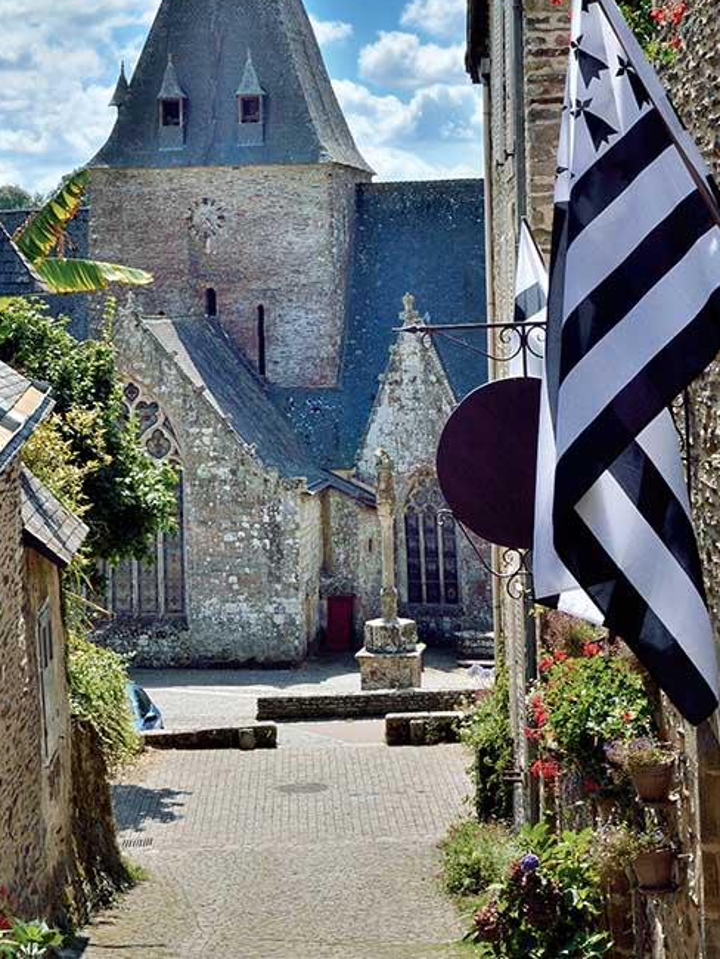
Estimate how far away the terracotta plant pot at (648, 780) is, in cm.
743.4
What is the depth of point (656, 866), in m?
7.301
